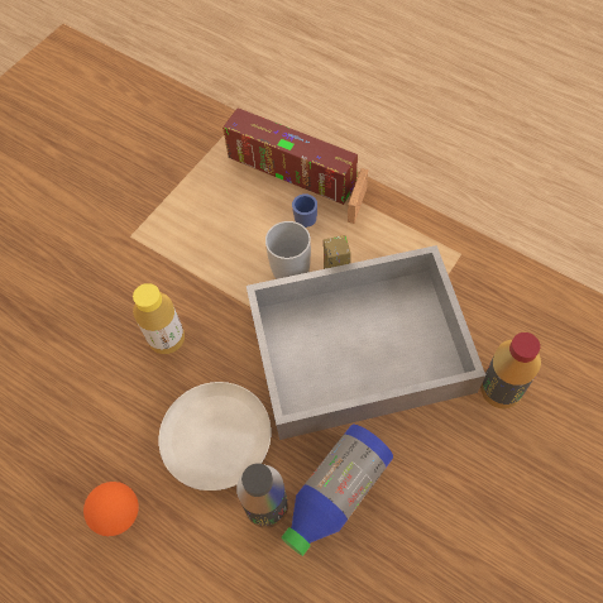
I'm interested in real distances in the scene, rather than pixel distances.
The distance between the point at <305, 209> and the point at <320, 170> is 2.4 in.
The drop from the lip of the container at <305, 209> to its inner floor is 1.0 in.
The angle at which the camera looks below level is 62 degrees.
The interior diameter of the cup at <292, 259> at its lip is 2.1 in.
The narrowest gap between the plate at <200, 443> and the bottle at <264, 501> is 0.5 in.
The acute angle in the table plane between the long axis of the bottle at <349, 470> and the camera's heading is 43 degrees.
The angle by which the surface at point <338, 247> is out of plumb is 90 degrees.
